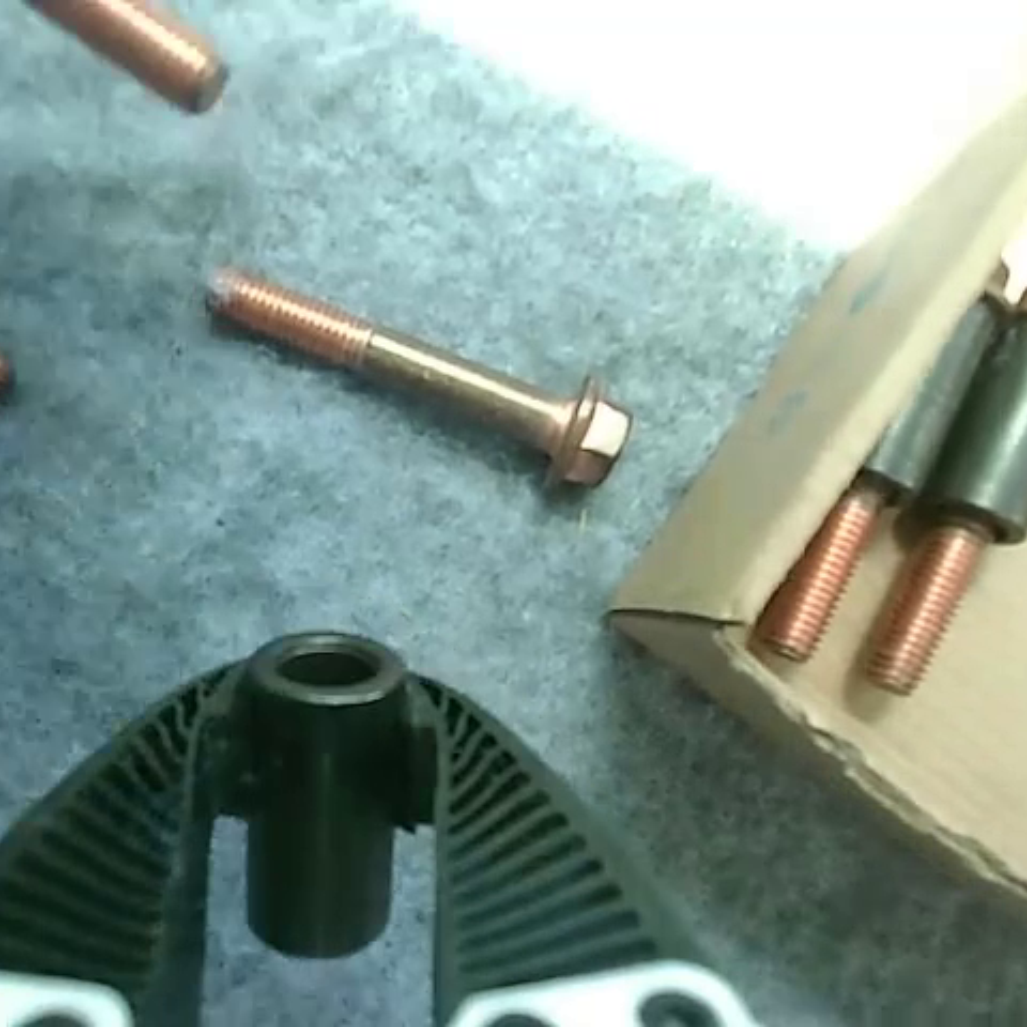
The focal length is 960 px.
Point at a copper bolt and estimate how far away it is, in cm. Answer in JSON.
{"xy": [801, 610], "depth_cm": 16.0}
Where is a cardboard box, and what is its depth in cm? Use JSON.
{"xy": [942, 758], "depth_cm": 16.9}
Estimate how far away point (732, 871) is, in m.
0.166
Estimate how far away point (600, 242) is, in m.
0.175
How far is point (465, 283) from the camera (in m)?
0.173
